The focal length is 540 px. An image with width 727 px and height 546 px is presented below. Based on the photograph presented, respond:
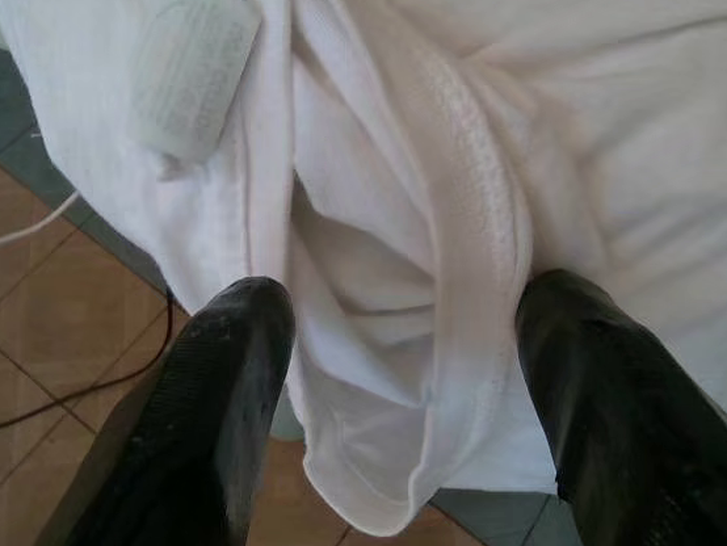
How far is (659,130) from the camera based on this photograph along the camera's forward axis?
0.332 ft

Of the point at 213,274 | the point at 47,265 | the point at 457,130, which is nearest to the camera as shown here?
the point at 457,130

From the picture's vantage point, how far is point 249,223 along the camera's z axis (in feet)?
0.394

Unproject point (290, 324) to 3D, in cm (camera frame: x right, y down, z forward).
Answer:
(-1.2, 0.9, 9.2)

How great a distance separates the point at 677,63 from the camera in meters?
0.100

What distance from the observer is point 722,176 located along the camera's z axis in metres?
0.101

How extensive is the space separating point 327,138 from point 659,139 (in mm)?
64

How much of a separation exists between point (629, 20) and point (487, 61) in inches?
1.18

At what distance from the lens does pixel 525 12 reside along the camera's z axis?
0.102 meters

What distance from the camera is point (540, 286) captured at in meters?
0.084

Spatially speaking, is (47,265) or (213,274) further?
(47,265)

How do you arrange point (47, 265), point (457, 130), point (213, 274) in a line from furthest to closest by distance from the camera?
point (47, 265)
point (213, 274)
point (457, 130)

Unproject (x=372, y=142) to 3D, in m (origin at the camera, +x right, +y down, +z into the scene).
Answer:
(0.002, -0.023, 0.095)

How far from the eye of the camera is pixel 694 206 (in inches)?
3.99

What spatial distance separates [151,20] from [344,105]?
5.9 centimetres

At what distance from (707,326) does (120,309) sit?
0.836 meters

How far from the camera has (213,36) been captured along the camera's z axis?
11.0 cm

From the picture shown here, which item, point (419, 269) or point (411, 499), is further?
point (411, 499)

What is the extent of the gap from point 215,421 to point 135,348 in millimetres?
810

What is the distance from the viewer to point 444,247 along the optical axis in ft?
0.313

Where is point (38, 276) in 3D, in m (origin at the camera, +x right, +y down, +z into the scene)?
(-0.504, 0.005, 0.833)

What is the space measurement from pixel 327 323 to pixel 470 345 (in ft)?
0.116

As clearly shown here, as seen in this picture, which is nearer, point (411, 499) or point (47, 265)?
point (411, 499)
